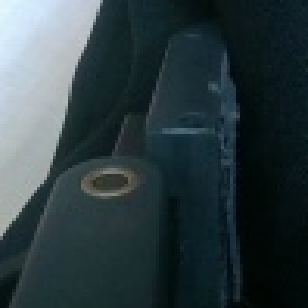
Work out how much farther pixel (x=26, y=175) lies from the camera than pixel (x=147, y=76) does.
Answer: About 7.8 centimeters.
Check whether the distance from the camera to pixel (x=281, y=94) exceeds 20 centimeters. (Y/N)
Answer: N
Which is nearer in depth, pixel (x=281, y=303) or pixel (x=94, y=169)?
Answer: That would be pixel (x=94, y=169).
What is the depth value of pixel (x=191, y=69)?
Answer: 9.3 centimeters.
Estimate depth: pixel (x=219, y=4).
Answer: It's roughly 9.8 centimeters from the lens.
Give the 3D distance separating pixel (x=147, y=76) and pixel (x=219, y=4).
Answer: roughly 2.1 centimeters
